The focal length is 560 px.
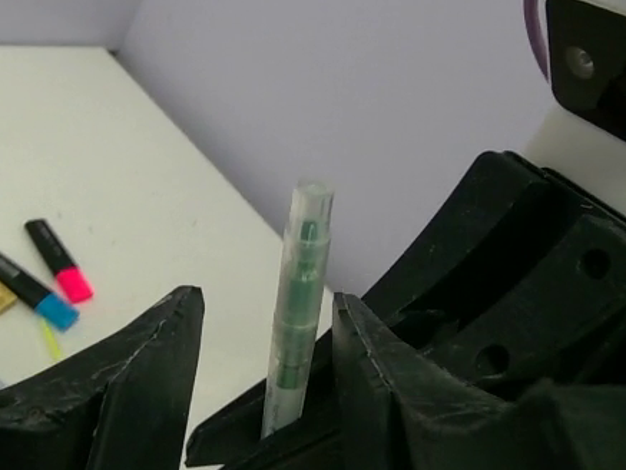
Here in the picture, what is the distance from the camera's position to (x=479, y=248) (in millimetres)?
159

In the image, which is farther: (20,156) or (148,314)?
(20,156)

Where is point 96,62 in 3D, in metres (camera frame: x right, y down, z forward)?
(-0.338, -0.269, 0.861)

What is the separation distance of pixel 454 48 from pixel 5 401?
69.5 cm

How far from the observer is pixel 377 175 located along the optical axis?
77.8 centimetres

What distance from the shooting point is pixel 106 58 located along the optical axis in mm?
887

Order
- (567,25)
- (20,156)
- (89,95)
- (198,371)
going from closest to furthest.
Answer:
(567,25) < (198,371) < (20,156) < (89,95)

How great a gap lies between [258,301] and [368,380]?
2.060 ft

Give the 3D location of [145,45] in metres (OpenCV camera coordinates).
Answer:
(-0.274, -0.310, 0.906)

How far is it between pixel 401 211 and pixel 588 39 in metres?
0.628

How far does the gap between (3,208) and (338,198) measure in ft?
1.426

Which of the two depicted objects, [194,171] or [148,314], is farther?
[194,171]

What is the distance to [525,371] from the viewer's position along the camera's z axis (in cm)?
13.8

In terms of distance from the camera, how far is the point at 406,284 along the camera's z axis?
0.535 feet

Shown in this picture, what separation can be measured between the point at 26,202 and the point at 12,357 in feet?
0.637

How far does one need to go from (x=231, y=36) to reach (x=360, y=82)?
217 mm

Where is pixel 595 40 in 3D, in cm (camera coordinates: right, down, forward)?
(7.2, -5.0, 14.7)

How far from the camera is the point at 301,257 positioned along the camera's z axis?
0.118 meters

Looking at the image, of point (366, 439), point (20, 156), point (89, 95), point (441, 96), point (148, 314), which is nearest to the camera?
point (366, 439)

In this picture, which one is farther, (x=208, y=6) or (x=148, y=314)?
(x=208, y=6)

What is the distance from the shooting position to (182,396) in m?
0.128

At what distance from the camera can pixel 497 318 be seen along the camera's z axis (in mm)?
146

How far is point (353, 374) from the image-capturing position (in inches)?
3.88
